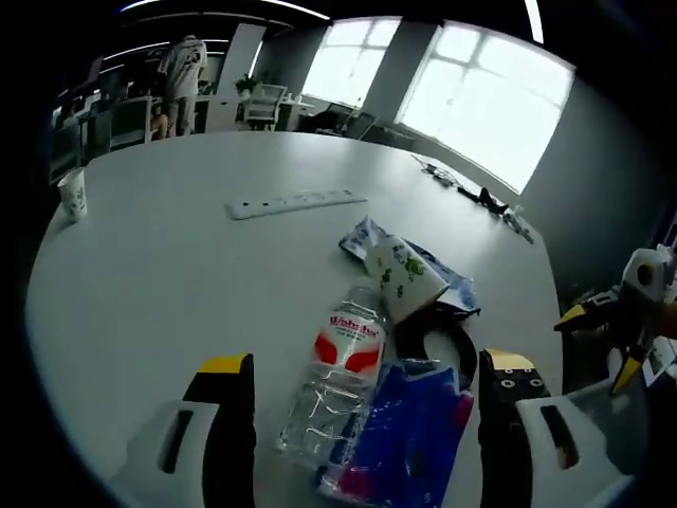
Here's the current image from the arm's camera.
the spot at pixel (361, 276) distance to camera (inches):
11.3
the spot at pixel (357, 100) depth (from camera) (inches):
104.3
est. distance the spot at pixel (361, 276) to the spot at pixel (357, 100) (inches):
131.4
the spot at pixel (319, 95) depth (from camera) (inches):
117.9
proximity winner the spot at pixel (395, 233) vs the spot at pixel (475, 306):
spot at pixel (475, 306)
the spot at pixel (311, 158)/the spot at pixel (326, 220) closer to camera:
spot at pixel (326, 220)
